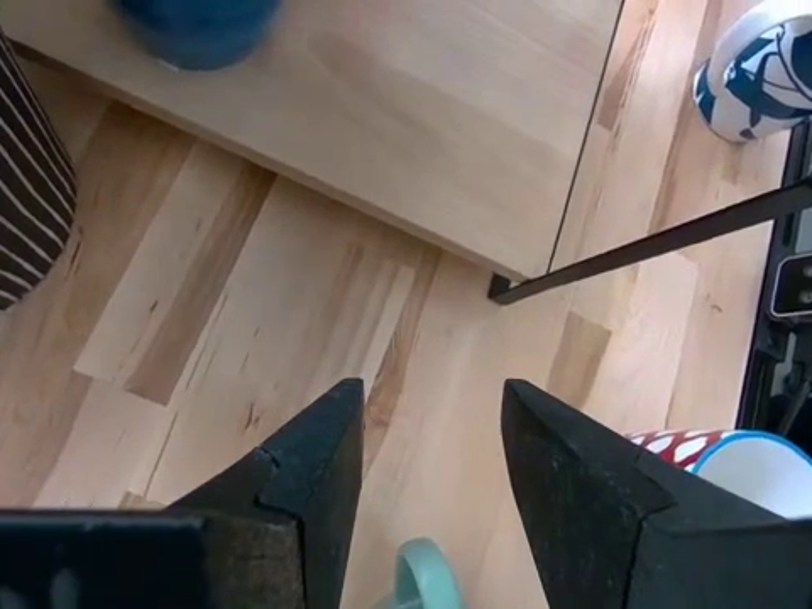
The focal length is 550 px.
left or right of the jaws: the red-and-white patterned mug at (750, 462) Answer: Right.
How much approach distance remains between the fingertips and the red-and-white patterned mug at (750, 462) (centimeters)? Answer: Still 9.4 centimeters.
